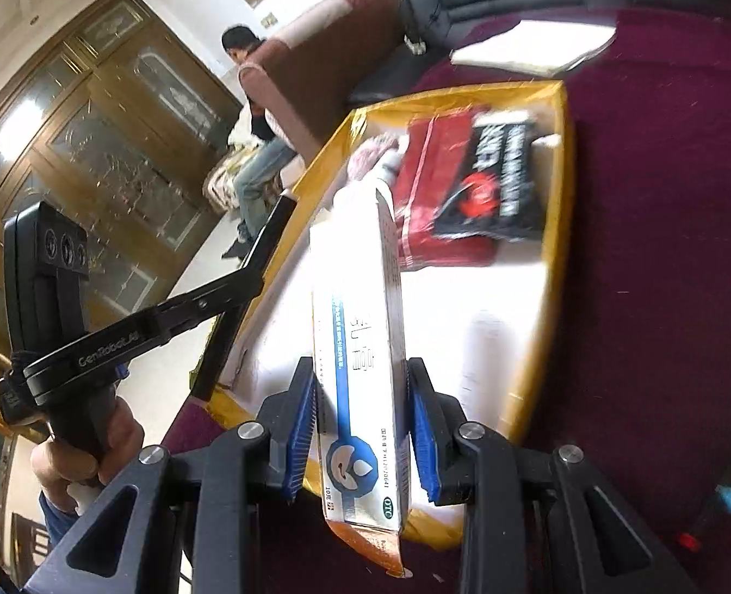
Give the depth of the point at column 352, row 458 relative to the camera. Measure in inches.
3.8
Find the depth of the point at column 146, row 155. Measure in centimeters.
217.1
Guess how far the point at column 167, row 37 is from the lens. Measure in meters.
1.918
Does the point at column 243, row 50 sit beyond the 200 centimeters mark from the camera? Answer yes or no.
no
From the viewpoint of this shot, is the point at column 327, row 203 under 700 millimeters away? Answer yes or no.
yes
